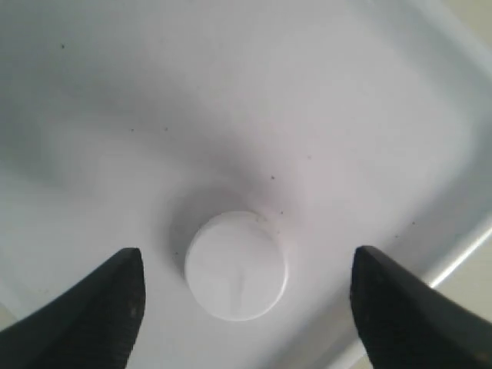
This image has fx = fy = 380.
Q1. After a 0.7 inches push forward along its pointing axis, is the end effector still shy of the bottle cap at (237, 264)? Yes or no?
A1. yes

